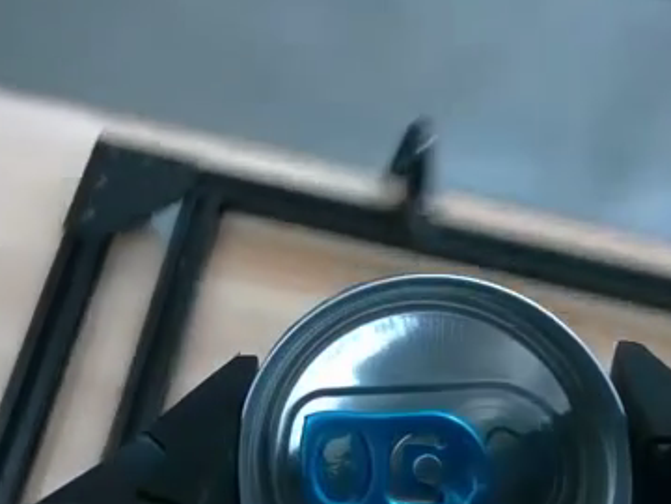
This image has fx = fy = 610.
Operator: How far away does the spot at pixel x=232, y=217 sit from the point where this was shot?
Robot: 34.6 centimeters
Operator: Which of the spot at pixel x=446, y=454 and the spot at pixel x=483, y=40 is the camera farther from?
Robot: the spot at pixel x=483, y=40
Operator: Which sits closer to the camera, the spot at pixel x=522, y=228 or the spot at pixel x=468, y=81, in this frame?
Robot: the spot at pixel x=522, y=228
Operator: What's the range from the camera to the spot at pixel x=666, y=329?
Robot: 35.0 centimeters
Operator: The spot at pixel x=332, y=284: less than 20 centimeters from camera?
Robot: no
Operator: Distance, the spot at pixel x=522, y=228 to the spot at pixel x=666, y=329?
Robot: 9.9 centimeters
